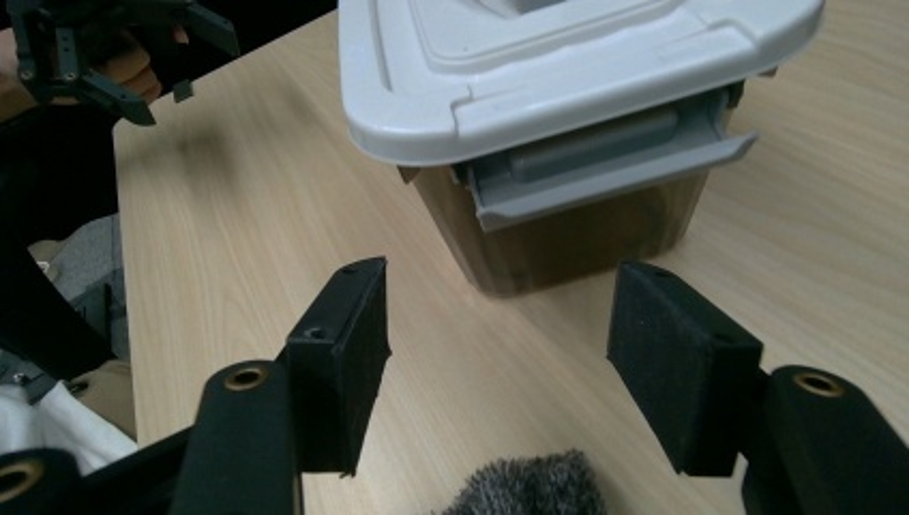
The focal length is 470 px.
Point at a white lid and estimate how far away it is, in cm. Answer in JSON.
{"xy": [479, 76], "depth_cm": 16.4}
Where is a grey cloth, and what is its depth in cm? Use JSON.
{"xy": [528, 486], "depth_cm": 17.2}
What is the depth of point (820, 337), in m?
0.209
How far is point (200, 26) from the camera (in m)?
0.352
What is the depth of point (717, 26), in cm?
14.7
